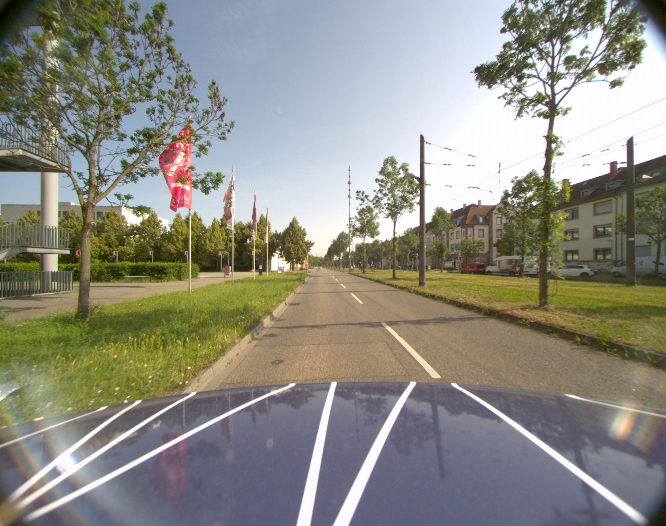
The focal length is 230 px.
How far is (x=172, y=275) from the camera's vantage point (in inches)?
764

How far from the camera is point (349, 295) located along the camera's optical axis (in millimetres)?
12690

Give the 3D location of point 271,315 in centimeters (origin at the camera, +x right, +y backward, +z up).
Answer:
(-190, -713, -153)

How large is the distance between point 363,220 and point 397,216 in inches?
384

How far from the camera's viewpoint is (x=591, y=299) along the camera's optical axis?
30.3 ft

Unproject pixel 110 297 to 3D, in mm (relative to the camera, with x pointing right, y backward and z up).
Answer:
(-11025, -11542, -1549)

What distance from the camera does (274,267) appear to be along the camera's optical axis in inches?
2464

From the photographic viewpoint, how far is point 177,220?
4484 cm

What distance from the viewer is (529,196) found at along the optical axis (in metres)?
18.9

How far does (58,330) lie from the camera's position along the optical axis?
16.5ft

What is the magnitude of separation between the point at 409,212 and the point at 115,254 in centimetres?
4949

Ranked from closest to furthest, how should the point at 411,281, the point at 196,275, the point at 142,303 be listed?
the point at 142,303, the point at 411,281, the point at 196,275

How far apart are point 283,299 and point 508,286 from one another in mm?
14180

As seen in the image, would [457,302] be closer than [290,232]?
Yes

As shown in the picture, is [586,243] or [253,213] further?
[586,243]

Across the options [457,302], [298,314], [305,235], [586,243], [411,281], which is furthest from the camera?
[305,235]

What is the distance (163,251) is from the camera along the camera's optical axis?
4451 centimetres

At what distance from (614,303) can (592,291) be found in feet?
18.1

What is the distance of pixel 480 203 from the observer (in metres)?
65.2

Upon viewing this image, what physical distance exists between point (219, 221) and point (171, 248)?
35.0 ft

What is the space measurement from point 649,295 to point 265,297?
17.9m

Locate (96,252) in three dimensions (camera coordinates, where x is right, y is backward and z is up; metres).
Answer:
(-46.27, -45.44, 2.48)
